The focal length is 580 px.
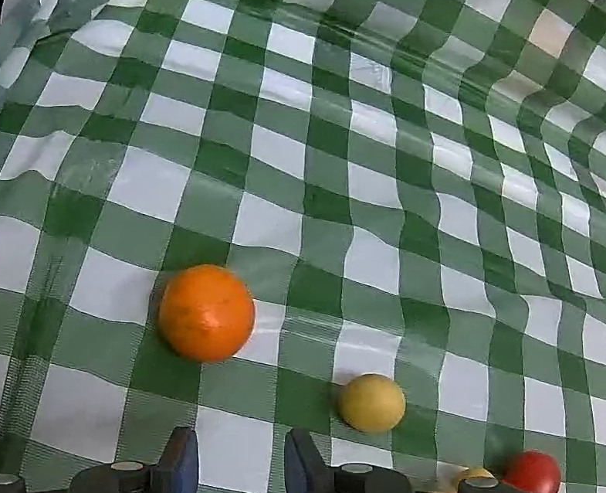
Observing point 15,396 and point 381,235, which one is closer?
point 15,396

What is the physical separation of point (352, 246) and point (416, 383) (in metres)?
0.080

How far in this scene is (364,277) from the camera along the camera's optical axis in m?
0.300

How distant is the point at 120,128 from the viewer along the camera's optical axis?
0.282 meters

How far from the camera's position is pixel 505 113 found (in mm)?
459

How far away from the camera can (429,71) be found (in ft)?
1.425

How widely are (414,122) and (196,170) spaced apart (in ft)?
0.614

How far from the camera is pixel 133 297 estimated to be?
0.773ft

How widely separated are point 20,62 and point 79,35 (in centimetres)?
5.6

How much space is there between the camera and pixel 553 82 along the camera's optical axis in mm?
442

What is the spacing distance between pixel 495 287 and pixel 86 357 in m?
0.244

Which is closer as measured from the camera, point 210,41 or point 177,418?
point 177,418

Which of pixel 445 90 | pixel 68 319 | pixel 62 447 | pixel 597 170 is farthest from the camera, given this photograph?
pixel 597 170

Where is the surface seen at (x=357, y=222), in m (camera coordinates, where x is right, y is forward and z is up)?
(0.030, 0.319, 0.014)

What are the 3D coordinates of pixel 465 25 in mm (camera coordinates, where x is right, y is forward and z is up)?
(128, 412, 172)

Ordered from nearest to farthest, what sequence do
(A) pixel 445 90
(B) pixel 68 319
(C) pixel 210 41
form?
(B) pixel 68 319
(C) pixel 210 41
(A) pixel 445 90

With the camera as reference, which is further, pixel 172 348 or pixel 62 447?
pixel 172 348

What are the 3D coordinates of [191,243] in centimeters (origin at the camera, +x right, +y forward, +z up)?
(-5.2, 26.4, 0.2)

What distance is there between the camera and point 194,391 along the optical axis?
22.6 centimetres

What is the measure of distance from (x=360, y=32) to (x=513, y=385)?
0.893 ft

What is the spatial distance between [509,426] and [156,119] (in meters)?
0.256

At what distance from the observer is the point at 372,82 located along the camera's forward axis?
0.412 meters

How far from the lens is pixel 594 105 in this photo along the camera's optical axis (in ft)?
1.490
